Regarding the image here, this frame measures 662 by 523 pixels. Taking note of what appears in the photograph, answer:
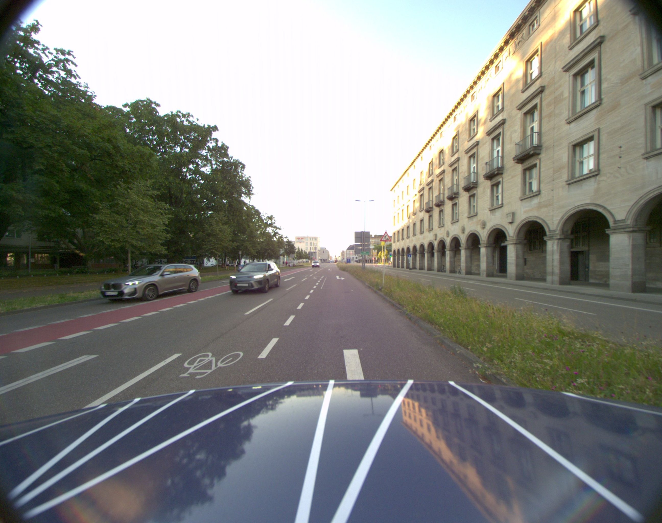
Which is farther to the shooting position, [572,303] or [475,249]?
[475,249]

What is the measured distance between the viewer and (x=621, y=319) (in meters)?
7.17

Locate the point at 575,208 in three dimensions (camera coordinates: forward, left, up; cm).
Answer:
(1414, -1479, 339)

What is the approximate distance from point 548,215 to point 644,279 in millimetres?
6085

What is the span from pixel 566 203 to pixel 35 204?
2861 cm

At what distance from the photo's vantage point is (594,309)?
8648 millimetres

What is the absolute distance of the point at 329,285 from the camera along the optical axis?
15.4 meters

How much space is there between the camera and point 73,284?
1536 centimetres

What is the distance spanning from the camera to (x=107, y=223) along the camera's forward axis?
40.8 ft

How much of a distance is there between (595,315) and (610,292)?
7798 millimetres

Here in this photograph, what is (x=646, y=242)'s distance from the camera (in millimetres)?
13686

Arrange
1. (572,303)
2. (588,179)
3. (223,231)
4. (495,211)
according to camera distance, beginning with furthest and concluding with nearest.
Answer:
(223,231) → (495,211) → (588,179) → (572,303)

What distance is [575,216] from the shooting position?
569 inches

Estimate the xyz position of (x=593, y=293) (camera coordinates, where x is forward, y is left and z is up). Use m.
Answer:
(12.32, -13.86, -1.54)

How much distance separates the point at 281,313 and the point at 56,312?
883 centimetres

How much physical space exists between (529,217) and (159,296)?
79.6ft

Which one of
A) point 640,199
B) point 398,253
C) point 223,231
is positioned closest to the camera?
point 640,199

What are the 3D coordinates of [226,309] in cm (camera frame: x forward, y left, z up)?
(843, 385, -165)

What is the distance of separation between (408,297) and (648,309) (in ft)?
31.5

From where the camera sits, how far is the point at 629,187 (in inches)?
454

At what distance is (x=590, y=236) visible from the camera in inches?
649

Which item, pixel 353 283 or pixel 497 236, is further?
pixel 497 236

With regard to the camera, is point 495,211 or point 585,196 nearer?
point 585,196
